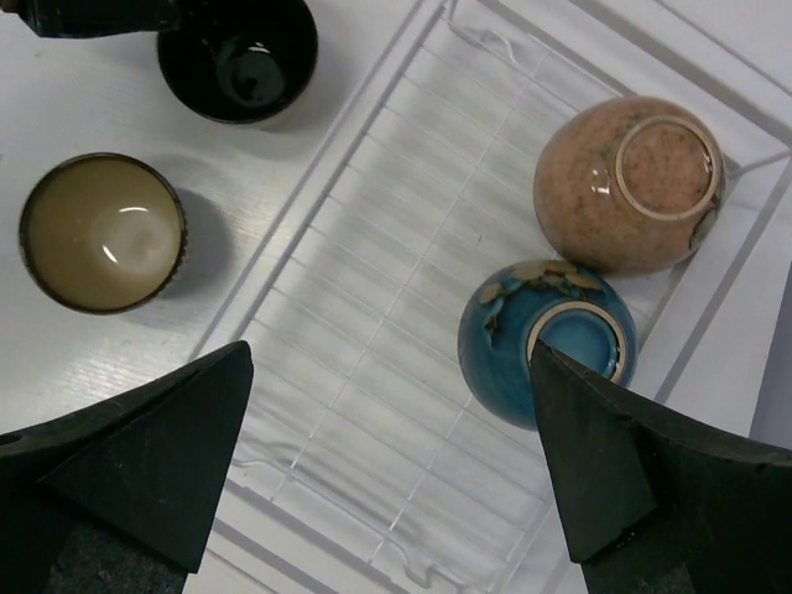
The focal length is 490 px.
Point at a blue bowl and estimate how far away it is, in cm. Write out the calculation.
Position in the image: (507, 334)
Opposite edges: (464, 377), (619, 298)
Apparent size = √((619 - 464)² + (377 - 298)²) = 174 px
Actual size ≈ 11.3 cm
Depth = focal length · actual size / apparent size = 490 · 11.3 / 174 = 31.8 cm
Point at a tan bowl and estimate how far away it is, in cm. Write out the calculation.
Position in the image: (102, 233)
Opposite edges: (102, 154), (102, 313)
Apparent size = 313 - 154 = 159 px
Actual size ≈ 11.1 cm
Depth = focal length · actual size / apparent size = 490 · 11.1 / 159 = 34.2 cm
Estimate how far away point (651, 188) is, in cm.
30.1
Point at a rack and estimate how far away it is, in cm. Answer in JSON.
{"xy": [373, 246], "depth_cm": 39.9}
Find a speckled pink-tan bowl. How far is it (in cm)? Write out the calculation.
Position in the image: (606, 198)
Opposite edges: (629, 97), (629, 274)
Apparent size = 274 - 97 = 177 px
Actual size ≈ 11.8 cm
Depth = focal length · actual size / apparent size = 490 · 11.8 / 177 = 32.7 cm
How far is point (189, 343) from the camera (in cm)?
38.9
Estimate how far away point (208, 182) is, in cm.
39.3
